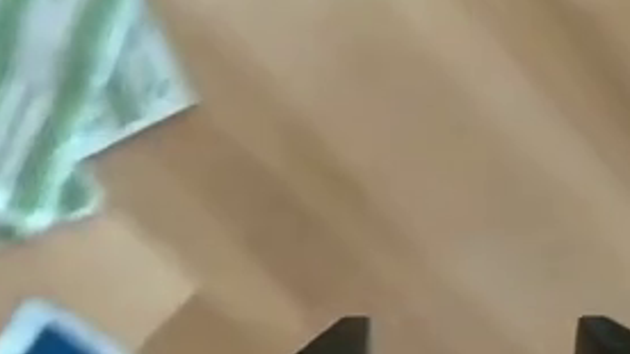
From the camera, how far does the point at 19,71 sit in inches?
7.62

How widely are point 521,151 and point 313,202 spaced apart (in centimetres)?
5.4

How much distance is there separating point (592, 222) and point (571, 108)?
2.9cm

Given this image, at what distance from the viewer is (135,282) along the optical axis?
0.661ft

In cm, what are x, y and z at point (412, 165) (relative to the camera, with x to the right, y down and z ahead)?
(2.5, -0.3, 18.5)

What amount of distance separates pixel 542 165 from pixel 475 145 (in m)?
0.017

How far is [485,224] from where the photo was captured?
7.27 inches

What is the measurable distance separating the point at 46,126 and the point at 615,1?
0.143m

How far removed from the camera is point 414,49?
0.181 meters

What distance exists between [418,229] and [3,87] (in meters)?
0.109

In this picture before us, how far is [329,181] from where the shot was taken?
0.621 feet

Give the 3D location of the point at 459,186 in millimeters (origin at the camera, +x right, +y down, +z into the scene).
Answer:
(37, 2, 184)

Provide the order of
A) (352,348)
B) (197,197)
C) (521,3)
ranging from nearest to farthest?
(352,348) → (521,3) → (197,197)

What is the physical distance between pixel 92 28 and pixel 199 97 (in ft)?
0.098

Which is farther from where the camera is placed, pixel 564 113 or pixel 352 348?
pixel 564 113

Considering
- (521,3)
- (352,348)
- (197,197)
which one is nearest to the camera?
(352,348)

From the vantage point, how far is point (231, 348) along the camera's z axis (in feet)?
0.657

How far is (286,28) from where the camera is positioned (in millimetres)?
185

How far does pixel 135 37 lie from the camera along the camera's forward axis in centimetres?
19.0

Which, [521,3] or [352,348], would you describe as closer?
[352,348]

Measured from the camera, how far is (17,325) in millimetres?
208

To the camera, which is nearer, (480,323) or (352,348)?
(352,348)

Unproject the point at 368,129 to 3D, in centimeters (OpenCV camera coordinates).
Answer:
(1.4, -1.2, 18.6)
